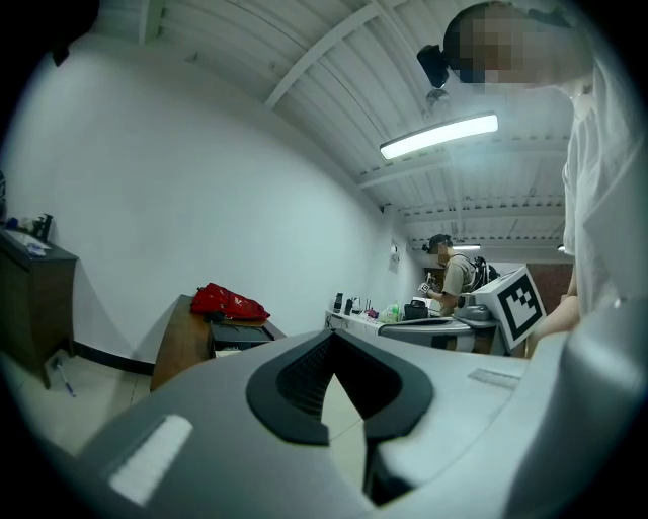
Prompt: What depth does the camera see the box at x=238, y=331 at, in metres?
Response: 0.52

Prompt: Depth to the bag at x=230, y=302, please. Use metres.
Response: 0.87

